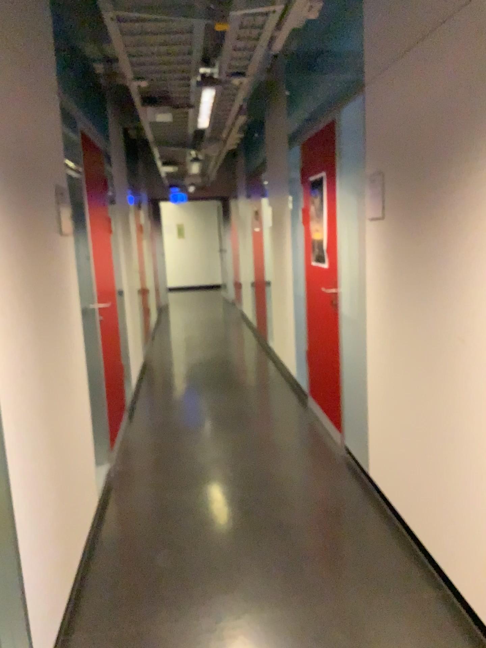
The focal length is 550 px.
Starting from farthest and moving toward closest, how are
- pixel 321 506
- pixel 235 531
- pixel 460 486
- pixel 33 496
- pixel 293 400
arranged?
pixel 293 400, pixel 321 506, pixel 235 531, pixel 460 486, pixel 33 496

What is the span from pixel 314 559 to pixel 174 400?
8.51ft

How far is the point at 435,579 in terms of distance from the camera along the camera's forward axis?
2.27m

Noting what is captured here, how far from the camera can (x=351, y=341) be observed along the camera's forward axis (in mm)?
3338

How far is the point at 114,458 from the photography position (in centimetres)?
353

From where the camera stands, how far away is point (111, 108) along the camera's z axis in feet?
15.0

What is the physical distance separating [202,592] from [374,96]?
7.73 ft

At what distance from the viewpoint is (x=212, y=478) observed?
3.29m

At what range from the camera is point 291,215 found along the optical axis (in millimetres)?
4812

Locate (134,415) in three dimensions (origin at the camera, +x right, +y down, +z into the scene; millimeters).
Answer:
(-876, 799, 4441)

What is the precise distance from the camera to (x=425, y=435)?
89.6 inches

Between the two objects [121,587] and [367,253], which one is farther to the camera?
[367,253]

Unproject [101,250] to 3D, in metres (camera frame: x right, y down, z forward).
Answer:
(-0.92, -0.43, 3.58)

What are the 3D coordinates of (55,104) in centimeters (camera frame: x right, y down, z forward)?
(-83, -95, 245)

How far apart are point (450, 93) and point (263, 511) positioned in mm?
2139

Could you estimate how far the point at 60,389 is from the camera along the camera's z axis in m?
2.22

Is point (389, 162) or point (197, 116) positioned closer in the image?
point (389, 162)

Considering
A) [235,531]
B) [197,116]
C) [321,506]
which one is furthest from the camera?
[197,116]

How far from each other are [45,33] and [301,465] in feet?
8.85

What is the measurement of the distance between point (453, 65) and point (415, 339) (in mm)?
1054

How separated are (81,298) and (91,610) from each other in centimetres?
142

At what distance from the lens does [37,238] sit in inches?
79.9
